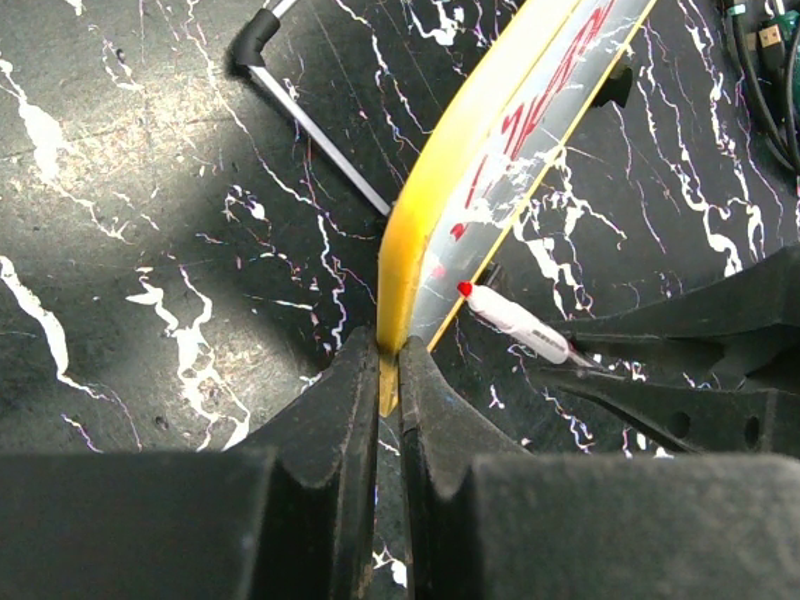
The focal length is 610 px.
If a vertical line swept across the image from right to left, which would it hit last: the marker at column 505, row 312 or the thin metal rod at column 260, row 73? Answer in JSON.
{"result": "the thin metal rod"}
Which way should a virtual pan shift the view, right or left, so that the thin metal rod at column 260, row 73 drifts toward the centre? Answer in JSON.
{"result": "left"}
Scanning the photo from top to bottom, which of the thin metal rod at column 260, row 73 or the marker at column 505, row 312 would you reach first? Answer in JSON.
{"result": "the thin metal rod"}
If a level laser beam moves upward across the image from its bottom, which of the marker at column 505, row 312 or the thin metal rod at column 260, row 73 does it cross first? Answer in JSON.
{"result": "the marker"}
